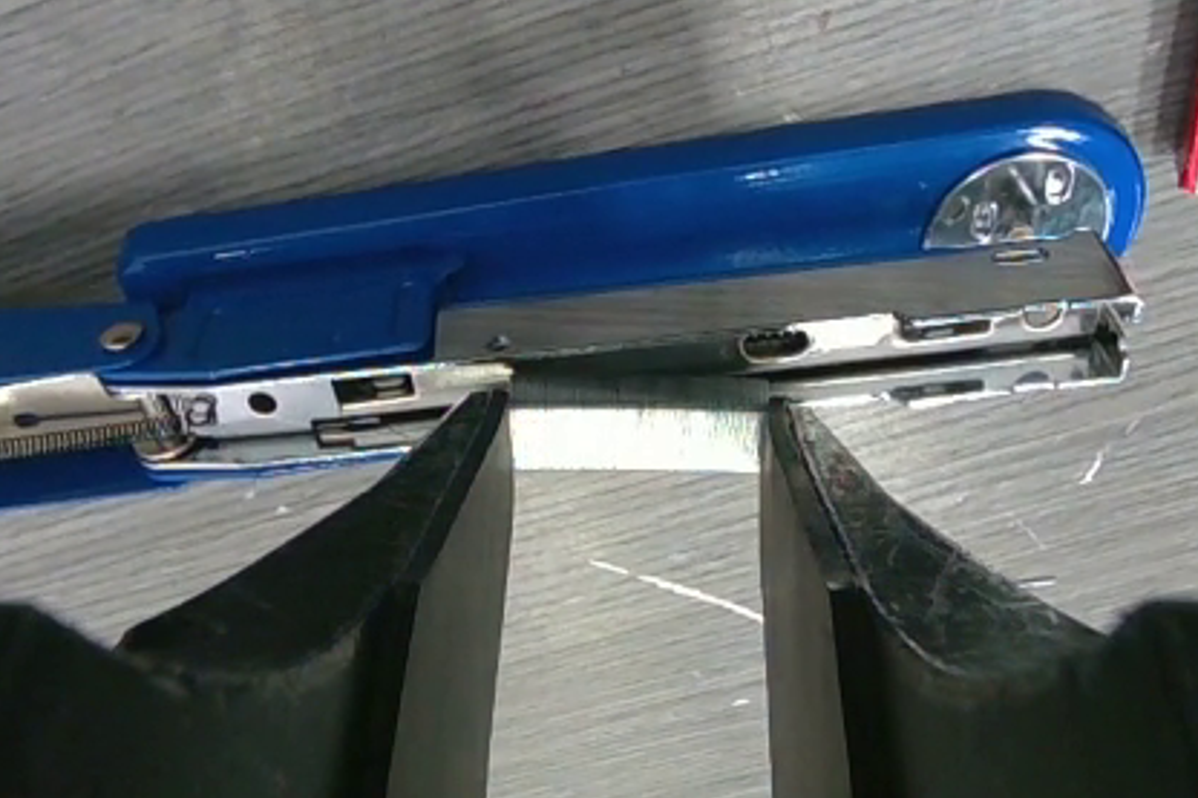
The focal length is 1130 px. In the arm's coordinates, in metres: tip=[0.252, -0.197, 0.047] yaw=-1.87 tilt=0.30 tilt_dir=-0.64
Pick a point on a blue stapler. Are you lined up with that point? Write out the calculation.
Blue stapler: at (894, 257)
Spot straight below the gripper: (625, 415)
Offset right in the image ≈ 0.041 m
Offset up in the image ≈ 0.010 m
Image right, in the arm's axes = (cos(yaw), sin(yaw)) = (cos(-1.87), sin(-1.87)) = (-0.295, -0.956)
Image up, in the arm's axes = (-sin(yaw), cos(yaw)) = (0.956, -0.295)
Move = offset right × image right + offset up × image up = 0.041 × (-0.295, -0.956) + 0.010 × (0.956, -0.295) = (-0.003, -0.042) m
Target = tip + move = (0.252, -0.197) + (-0.003, -0.042) = (0.249, -0.239) m
Distance to move = √((-0.003)² + (-0.042)²) = 0.042 m
Lined up (within 0.02 m)? 0.042 ≥ 0.02, so no
